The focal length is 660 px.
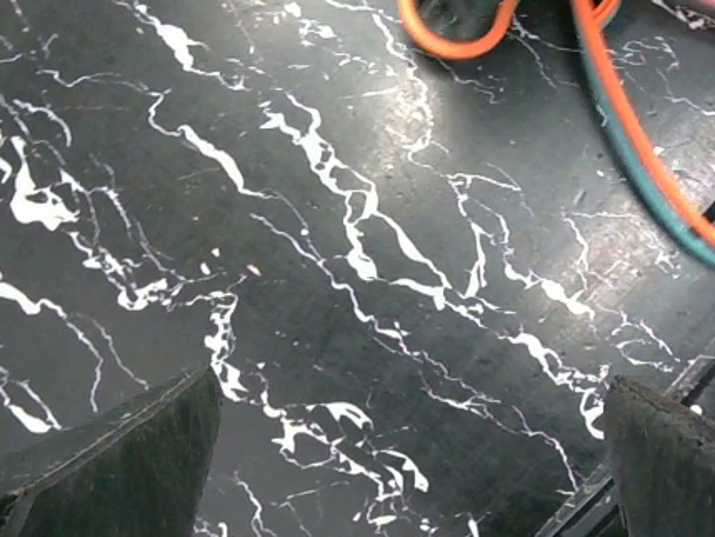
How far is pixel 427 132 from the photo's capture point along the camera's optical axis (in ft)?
1.217

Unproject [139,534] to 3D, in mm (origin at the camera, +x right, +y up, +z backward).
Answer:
(-36, -44, -110)

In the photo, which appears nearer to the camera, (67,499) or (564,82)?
(67,499)

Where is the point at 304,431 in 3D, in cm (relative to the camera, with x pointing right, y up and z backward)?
(-3.2, -9.7, -39.1)

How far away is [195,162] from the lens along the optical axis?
388 mm

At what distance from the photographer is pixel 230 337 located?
0.393 meters

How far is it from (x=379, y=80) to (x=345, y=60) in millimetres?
22

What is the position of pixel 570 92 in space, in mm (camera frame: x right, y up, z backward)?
(119, 98, -360)

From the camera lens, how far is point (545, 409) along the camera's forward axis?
373 millimetres

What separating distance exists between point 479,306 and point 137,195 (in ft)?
0.683

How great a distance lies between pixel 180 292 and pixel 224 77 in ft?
0.413

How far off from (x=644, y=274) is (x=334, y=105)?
0.658 feet

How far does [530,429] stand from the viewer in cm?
37.5

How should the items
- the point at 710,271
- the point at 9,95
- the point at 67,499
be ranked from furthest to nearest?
1. the point at 9,95
2. the point at 710,271
3. the point at 67,499

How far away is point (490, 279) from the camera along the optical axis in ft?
1.222

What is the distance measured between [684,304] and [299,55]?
0.855 feet

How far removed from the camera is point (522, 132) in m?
0.365

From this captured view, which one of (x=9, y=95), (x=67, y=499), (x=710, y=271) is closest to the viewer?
(x=67, y=499)

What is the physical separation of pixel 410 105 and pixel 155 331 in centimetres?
19.9

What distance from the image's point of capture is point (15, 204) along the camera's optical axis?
0.402 metres

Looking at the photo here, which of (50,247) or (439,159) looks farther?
(50,247)

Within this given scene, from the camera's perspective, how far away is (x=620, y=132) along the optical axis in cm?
34.0

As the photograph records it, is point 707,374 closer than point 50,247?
Yes
